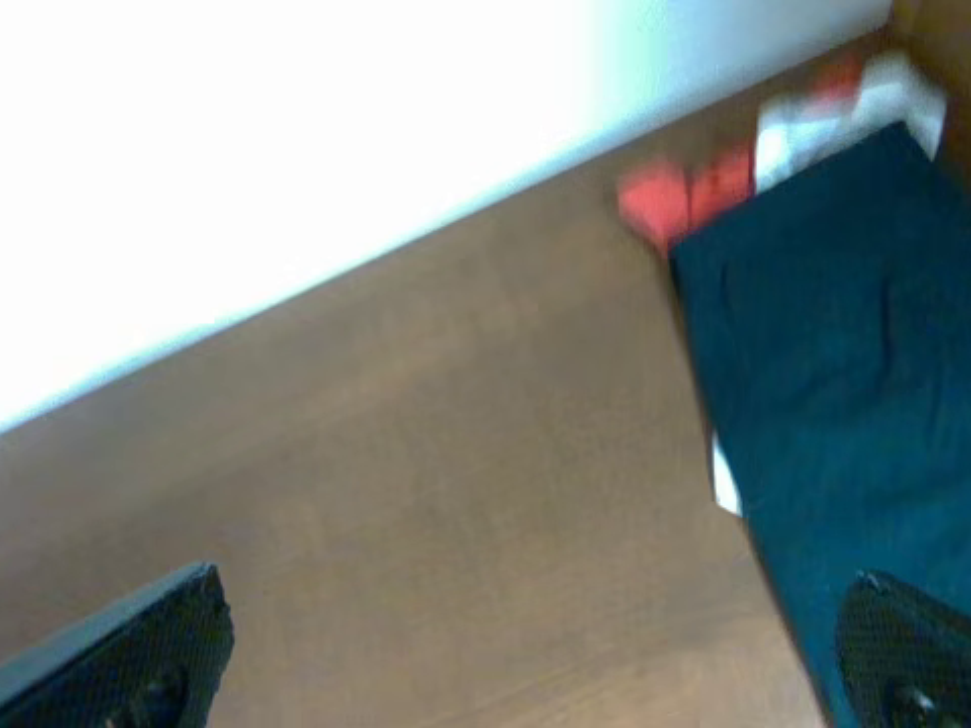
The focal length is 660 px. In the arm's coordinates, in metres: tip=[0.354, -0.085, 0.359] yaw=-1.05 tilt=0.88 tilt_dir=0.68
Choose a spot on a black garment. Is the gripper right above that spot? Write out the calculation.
Black garment: at (953, 445)
Going straight down, the gripper lands at: (636, 657)
Gap right in the image: about 0.218 m
Gap up in the image: about 0.130 m
Image right, in the arm's axes = (cos(yaw), sin(yaw)) = (cos(-1.05), sin(-1.05)) = (0.498, -0.867)
Image up, in the arm's axes = (-sin(yaw), cos(yaw)) = (0.867, 0.498)
Move = gap right * image right + gap up * image up = 0.218 * (0.498, -0.867) + 0.130 * (0.867, 0.498) = (0.221, -0.124) m
Goal = tip + move = (0.354, -0.085) + (0.221, -0.124) = (0.575, -0.209) m
Length of the move = sqrt(0.221^2 + (-0.124)^2) = 0.253 m
Lined up (within 0.02 m)? 0.253 >= 0.02, so no
